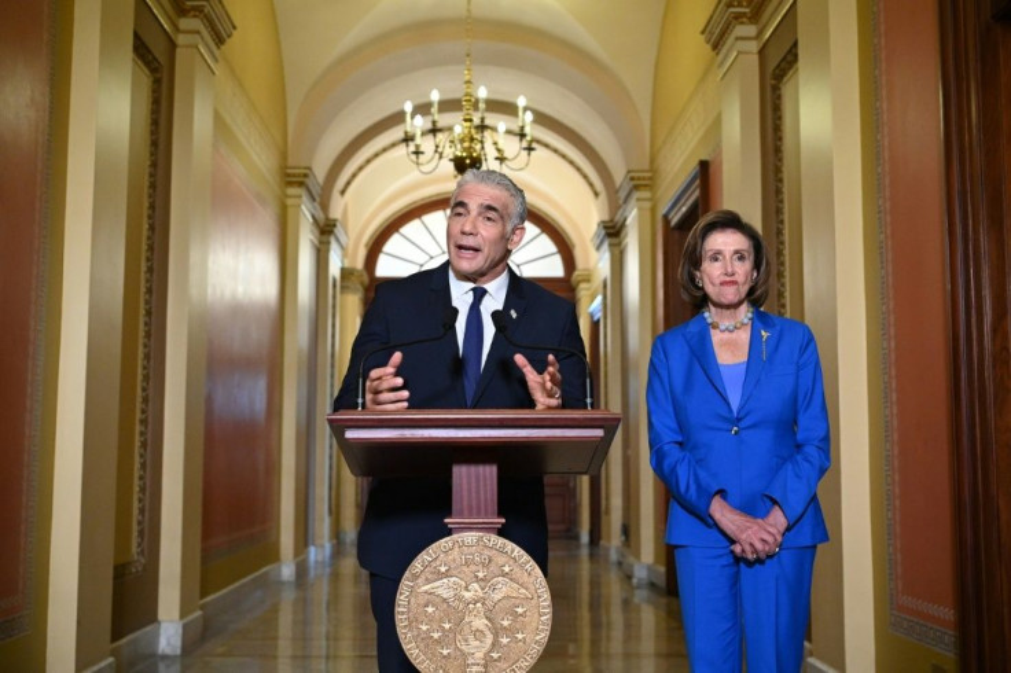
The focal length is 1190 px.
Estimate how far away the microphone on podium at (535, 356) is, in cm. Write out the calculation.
Opposite edges: (561, 299), (561, 408)
Physical size ≈ 21.9 cm
Apparent size = 408 − 299 = 109 px
Distance = focal length × physical size / apparent size = 1190 × 21.9 / 109 = 239.1 cm
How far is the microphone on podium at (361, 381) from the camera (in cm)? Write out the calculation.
Opposite edges: (356, 398), (457, 308)
Physical size ≈ 26.8 cm
Apparent size = √((457 − 356)² + (398 − 308)²) = 135 px
Distance = focal length × physical size / apparent size = 1190 × 26.8 / 135 = 236.2 cm
